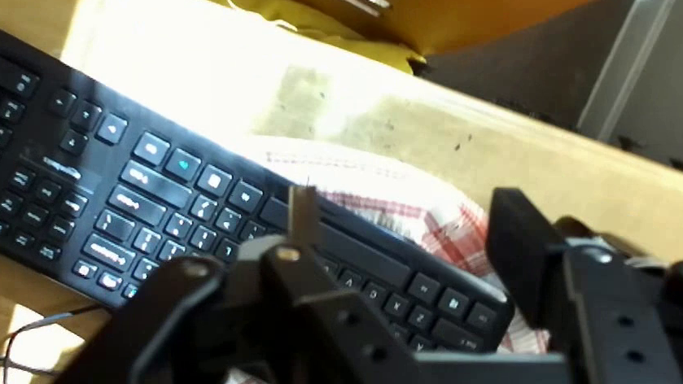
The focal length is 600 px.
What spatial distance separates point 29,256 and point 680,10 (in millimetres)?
1152

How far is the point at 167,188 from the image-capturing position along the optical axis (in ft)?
1.329

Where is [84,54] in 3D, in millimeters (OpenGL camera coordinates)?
(-183, 98, -406)

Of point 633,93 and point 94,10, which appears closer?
point 94,10

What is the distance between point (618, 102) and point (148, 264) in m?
1.100

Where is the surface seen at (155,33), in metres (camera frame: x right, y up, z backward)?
(-0.132, 0.112, -0.409)

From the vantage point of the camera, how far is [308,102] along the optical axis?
1.431ft

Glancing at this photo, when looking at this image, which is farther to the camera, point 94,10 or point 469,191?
point 469,191

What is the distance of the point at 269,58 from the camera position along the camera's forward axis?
42.4 centimetres

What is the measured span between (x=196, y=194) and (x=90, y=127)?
0.085 m

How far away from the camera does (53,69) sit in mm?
389

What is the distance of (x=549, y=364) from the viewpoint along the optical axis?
0.100 meters

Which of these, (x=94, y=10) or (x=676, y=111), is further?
(x=676, y=111)

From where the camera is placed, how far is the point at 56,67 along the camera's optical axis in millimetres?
390

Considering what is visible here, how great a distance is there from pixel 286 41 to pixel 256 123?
6.3 centimetres

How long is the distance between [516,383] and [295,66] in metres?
0.360

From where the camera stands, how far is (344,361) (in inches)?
3.45

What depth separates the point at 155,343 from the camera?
9.5cm

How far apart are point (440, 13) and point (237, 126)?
25.2cm

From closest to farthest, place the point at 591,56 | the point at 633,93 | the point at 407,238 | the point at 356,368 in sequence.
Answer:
the point at 356,368 < the point at 407,238 < the point at 633,93 < the point at 591,56

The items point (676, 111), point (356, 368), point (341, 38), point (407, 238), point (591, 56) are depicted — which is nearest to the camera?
point (356, 368)

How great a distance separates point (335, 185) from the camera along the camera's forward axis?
0.440m

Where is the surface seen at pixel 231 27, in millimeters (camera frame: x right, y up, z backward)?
(-78, 118, -415)
